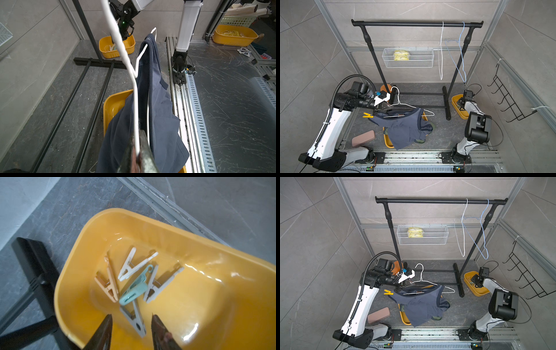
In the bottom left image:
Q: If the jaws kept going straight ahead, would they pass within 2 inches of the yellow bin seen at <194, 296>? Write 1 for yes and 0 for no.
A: 0
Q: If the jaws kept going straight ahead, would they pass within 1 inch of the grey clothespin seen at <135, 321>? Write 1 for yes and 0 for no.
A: 0
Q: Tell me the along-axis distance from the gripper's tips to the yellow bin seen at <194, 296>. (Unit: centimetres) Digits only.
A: 5.2
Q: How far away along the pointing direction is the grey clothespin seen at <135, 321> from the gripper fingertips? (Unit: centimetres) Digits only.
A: 3.8
